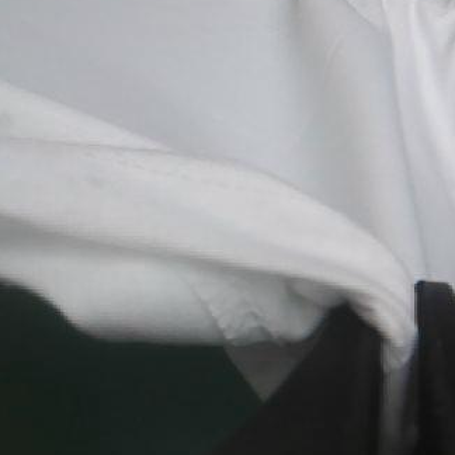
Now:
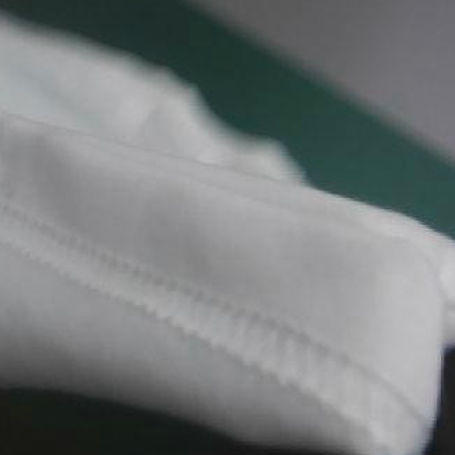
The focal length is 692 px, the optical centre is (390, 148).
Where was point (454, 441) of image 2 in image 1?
on the gripper
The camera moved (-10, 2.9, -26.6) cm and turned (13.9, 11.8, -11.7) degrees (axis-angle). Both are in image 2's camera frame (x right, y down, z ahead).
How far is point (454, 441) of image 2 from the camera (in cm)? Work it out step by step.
In image 1: it moves with the camera, so can't triangulate
Depth ~ 7.3 cm
